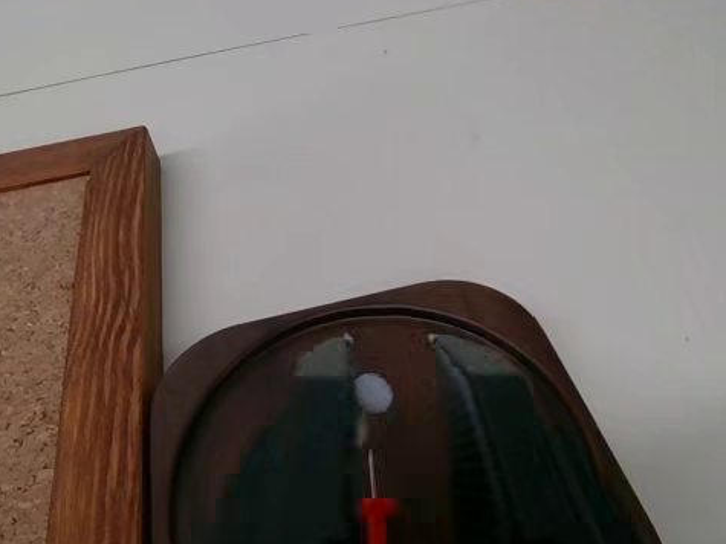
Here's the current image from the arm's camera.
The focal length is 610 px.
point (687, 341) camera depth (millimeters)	146
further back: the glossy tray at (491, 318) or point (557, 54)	point (557, 54)
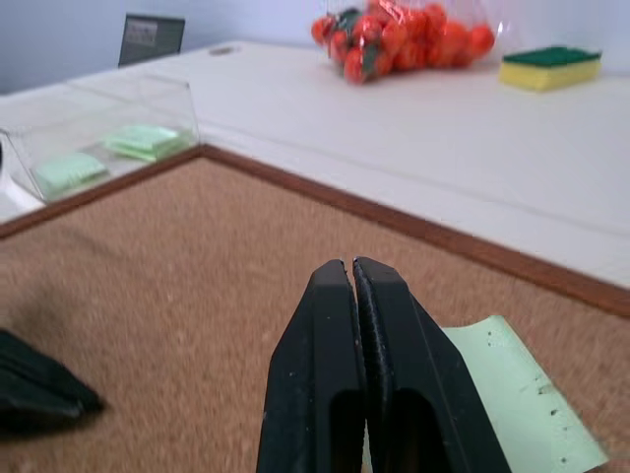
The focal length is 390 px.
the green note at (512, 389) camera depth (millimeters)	125
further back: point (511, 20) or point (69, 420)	point (511, 20)
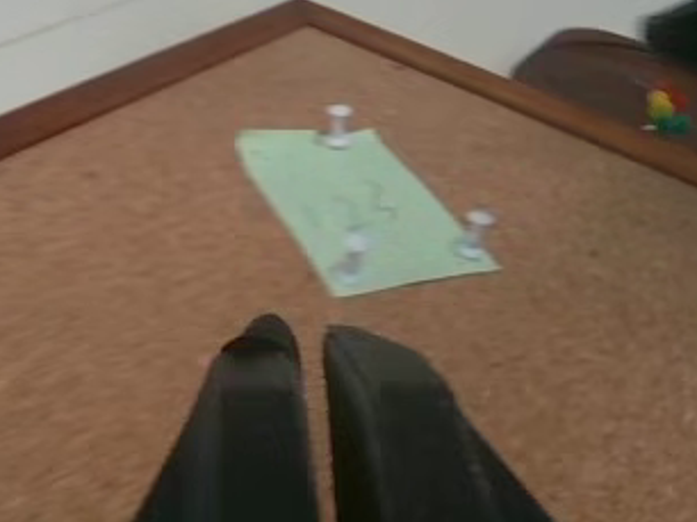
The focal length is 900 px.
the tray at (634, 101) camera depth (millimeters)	355
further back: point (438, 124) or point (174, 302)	point (438, 124)
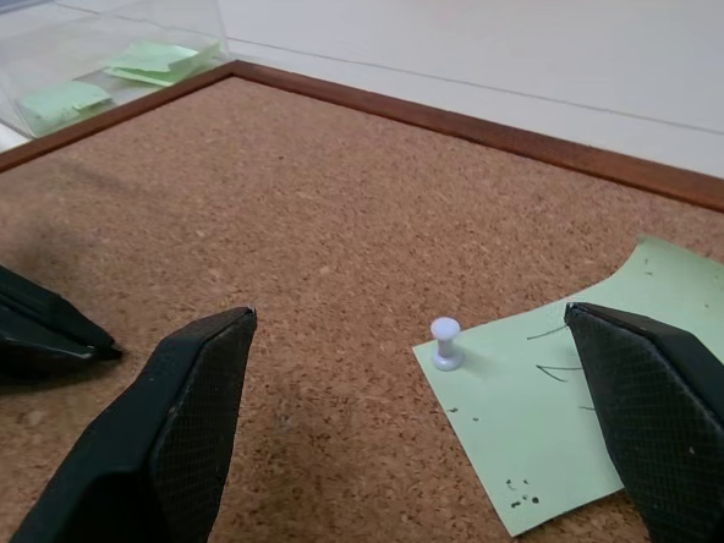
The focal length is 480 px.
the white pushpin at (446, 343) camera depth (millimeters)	113
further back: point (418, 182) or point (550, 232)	point (418, 182)
